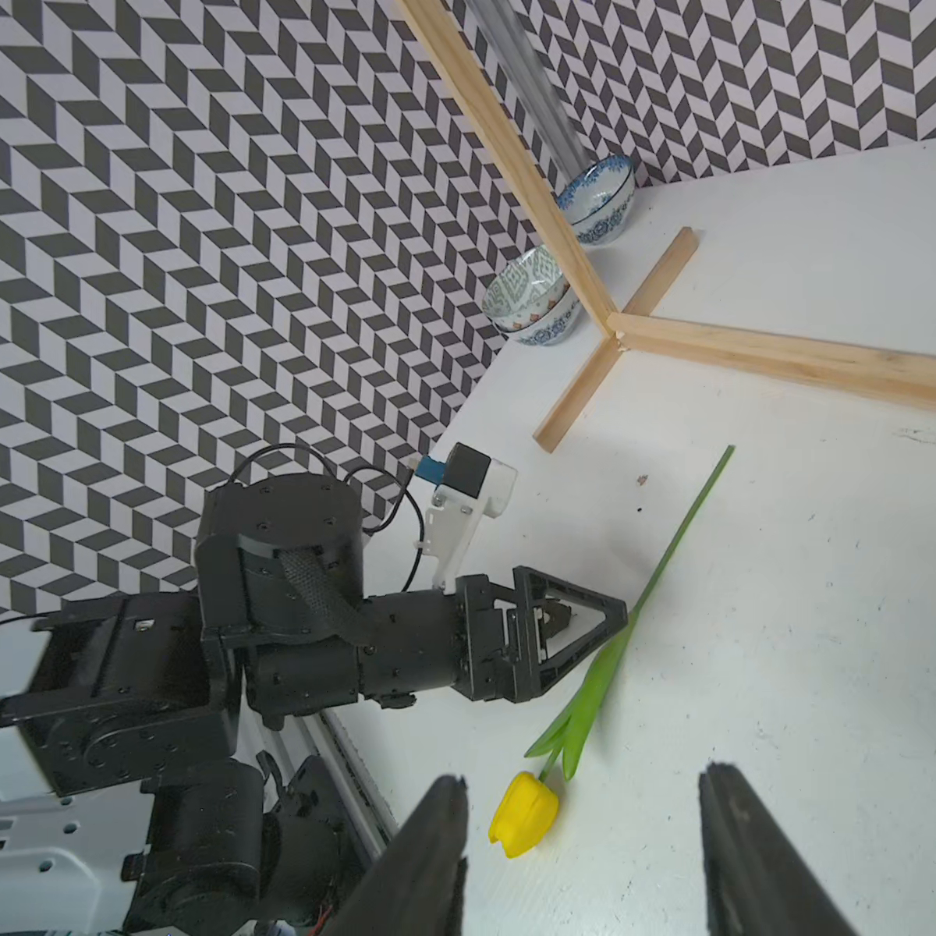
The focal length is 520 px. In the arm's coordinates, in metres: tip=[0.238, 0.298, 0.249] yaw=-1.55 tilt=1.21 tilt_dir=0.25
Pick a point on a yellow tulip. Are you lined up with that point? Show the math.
Yellow tulip: pixel (524, 817)
Going straight down, the gripper lands at: (812, 889)
Gap right in the picture ≈ -0.147 m
Gap up in the picture ≈ 0.035 m
Picture right, in the arm's axes = (cos(yaw), sin(yaw)) = (cos(-1.55), sin(-1.55)) = (0.021, -1.000)
Picture up, in the arm's axes = (-sin(yaw), cos(yaw)) = (1.000, 0.021)
Move = gap right * picture right + gap up * picture up = -0.147 * (0.021, -1.000) + 0.035 * (1.000, 0.021) = (0.032, 0.148) m
Goal = tip + move = (0.238, 0.298) + (0.032, 0.148) = (0.270, 0.446) m
Length of the move = sqrt(0.032^2 + 0.148^2) = 0.151 m
Lined up (within 0.02 m)? 0.151 >= 0.02, so no
